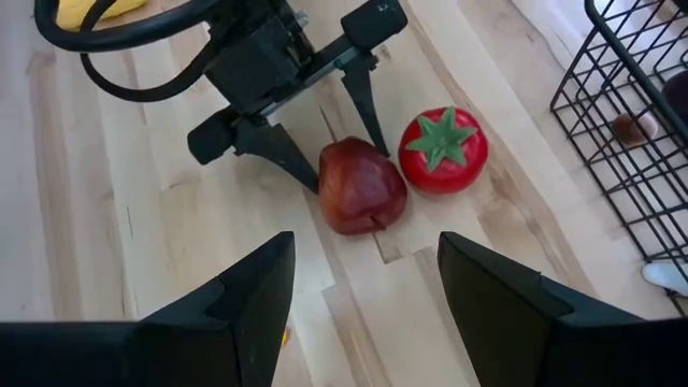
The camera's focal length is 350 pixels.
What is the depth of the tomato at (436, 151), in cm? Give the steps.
Real size ≈ 6.6 cm
Edge pixels: (398, 155), (487, 146)
Size in pixels = √((487 - 398)² + (155 - 146)²) = 89 px
Distance = focal length · real size / size in pixels = 350 · 6.6 / 89 = 26.0 cm
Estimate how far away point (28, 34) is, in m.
0.42
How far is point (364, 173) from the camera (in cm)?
25.5
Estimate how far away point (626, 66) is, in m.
0.19
